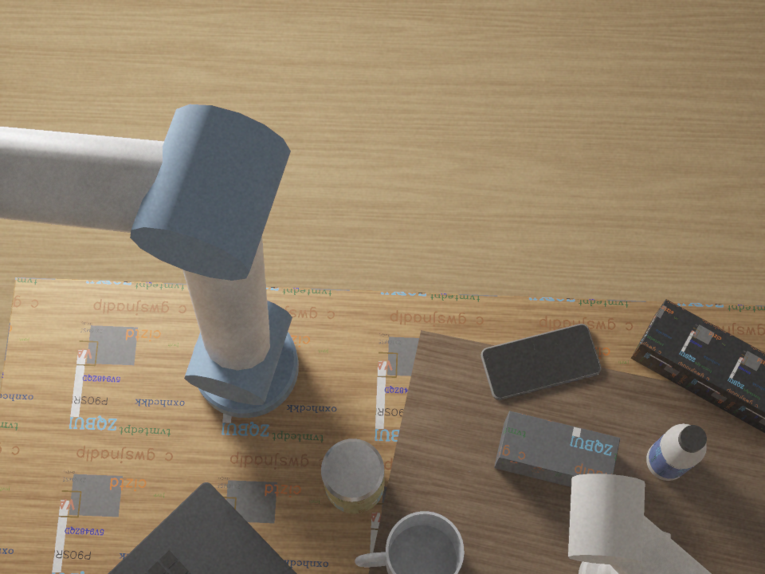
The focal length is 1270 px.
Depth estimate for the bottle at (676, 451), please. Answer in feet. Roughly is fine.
5 feet.

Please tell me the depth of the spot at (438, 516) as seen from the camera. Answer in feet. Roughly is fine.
5 feet.

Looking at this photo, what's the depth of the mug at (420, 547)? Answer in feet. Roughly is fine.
5 feet.

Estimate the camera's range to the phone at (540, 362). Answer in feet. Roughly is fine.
5 feet.

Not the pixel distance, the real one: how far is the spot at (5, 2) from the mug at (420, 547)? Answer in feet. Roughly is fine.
5 feet.

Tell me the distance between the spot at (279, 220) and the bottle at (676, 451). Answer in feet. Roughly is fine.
4 feet.

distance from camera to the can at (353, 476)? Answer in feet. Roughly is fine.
5 feet.

